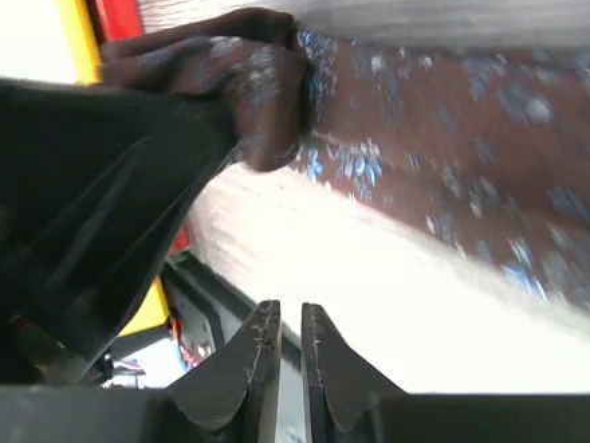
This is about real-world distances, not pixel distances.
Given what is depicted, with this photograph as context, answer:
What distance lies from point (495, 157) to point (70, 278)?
10.1cm

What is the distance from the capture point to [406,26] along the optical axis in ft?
0.461

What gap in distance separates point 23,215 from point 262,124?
75 millimetres

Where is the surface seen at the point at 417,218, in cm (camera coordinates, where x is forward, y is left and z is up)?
(15.2, -3.6, 0.1)

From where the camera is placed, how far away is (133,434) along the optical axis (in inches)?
1.44

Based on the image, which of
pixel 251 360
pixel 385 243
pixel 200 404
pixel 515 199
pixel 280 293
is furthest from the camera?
pixel 280 293

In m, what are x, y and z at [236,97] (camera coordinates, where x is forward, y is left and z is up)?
(0.157, 0.017, 0.036)

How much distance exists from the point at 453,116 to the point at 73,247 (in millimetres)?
95

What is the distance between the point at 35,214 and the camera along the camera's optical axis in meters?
0.116

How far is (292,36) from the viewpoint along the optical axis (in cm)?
17.9

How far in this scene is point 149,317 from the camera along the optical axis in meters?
0.415

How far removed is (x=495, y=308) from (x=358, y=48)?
0.276 ft

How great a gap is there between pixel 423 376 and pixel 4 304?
140mm

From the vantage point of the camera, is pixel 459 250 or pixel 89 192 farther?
pixel 459 250

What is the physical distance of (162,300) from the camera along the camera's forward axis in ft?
1.370

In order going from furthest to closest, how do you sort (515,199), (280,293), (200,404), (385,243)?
(280,293)
(385,243)
(515,199)
(200,404)

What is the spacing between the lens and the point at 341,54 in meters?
0.160

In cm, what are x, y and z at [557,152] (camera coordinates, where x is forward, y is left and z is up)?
(10.7, -5.4, 1.4)

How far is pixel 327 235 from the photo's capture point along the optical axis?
0.211 m

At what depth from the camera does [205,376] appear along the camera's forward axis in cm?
8.8

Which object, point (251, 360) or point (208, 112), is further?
point (208, 112)
